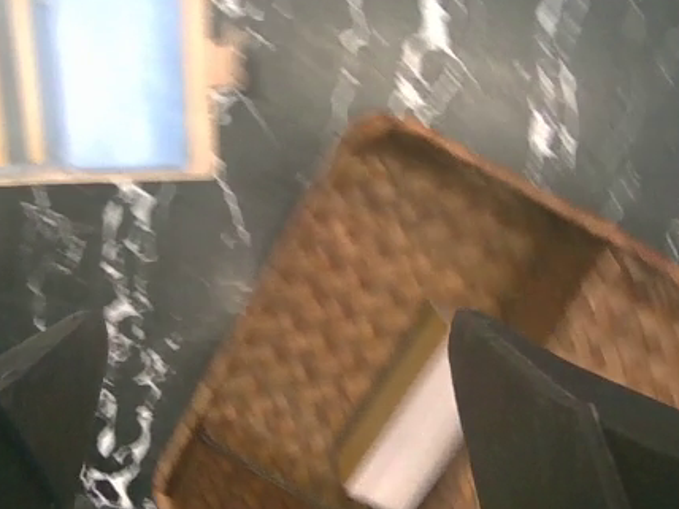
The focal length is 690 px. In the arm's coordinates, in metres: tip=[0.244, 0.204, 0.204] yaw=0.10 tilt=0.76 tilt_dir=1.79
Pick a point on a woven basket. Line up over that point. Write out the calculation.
Woven basket: at (421, 225)
Where the gripper would land: (305, 226)
Gap right in the image ~ 0.056 m
Gap up in the image ~ 0.001 m
Image right, in the arm's axes = (cos(yaw), sin(yaw)) = (cos(0.10), sin(0.10)) = (0.995, 0.100)
Image up, in the arm's axes = (-sin(yaw), cos(yaw)) = (-0.100, 0.995)
Move = gap right * image right + gap up * image up = 0.056 * (0.995, 0.100) + 0.001 * (-0.100, 0.995) = (0.056, 0.007) m
Goal = tip + move = (0.244, 0.204) + (0.056, 0.007) = (0.300, 0.211) m
Length of the move = sqrt(0.056**2 + 0.007**2) = 0.056 m
Already lined up (within 0.02 m)? 0.056 >= 0.02, so no
